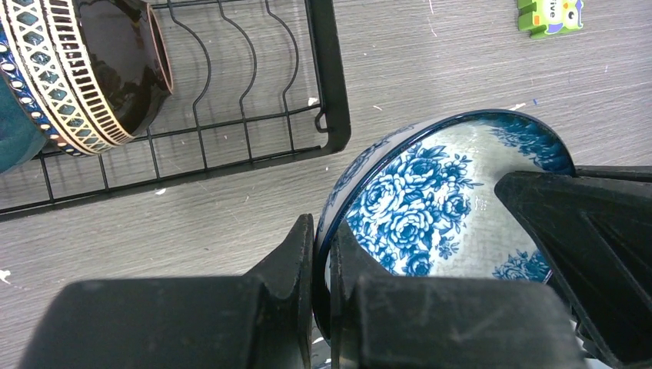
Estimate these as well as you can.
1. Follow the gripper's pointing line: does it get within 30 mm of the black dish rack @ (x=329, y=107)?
No
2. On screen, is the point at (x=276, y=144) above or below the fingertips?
Above
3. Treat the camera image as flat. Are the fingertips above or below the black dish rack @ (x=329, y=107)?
Below
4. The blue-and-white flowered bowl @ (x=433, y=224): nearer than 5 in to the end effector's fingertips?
Yes
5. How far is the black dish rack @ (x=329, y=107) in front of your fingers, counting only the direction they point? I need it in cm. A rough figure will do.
Approx. 15 cm
